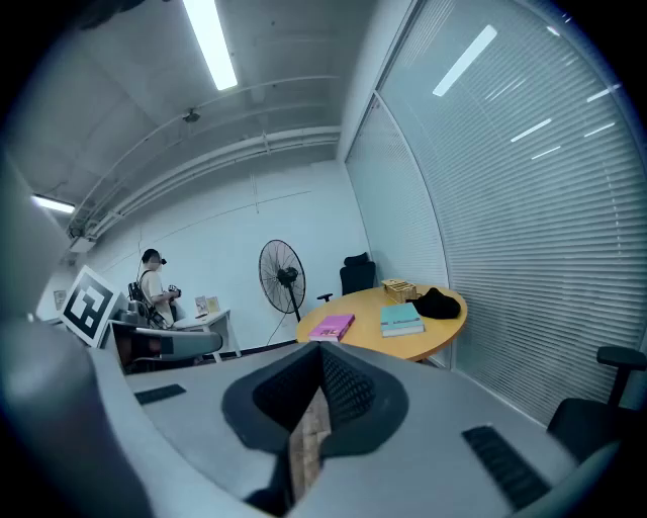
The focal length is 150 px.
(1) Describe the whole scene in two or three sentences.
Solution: This is a wide-angle view of an office with pale walls, exposed ceiling pipes and a large glass partition with blinds. A yellow table holding books and a black item stands beyond a grey desk in the foreground. A person in a cap stands at the left, and a black fan stands near the back wall.
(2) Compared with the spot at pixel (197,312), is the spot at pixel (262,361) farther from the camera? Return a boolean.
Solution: False
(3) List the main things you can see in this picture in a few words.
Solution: Fan, books, round table, office chairs, person, desk, blinds, ceiling lights
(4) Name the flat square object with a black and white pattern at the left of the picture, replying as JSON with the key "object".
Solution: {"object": "fiducial marker board"}
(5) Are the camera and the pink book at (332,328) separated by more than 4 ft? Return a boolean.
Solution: False
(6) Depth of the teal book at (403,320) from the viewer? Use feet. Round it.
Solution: 2 ft
